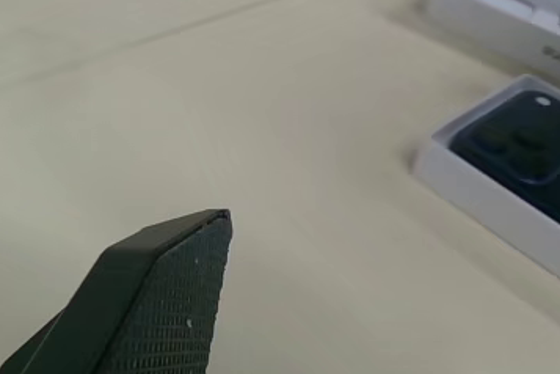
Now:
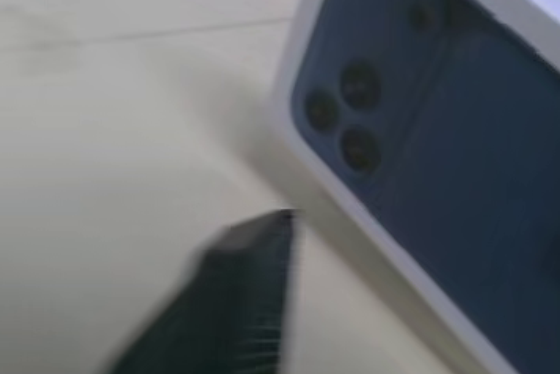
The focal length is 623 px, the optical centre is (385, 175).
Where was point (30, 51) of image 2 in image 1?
[48, 68]
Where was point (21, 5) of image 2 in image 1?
[28, 18]
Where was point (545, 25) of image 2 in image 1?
moved
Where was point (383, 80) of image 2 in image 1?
moved
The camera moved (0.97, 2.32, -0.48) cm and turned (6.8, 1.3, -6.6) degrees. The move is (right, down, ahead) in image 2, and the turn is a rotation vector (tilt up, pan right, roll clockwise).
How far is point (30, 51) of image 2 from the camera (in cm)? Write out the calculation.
Same point in image 1: (48, 68)
Lens distortion: small
With the camera's turn undone = (48, 68) rotated by (-6.8, -1.3, 6.6) degrees = (46, 103)
Shift in y = 103 − 51 = 52 px
Pixels from centre = 103 − 175 = -72 px
Depth = (focal length × move down − pixels from centre × move ahead) ÷ shift = (623 × 2.32 − (-72) × (-0.48)) ÷ 52 = (1445.36 − 34.56) ÷ 52 = 1410.8 ÷ 52 = 27.1 cm
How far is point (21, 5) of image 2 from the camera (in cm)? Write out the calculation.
Same point in image 1: (28, 18)
Lens distortion: too large to triangulate
Depth ≈ 28.9 cm
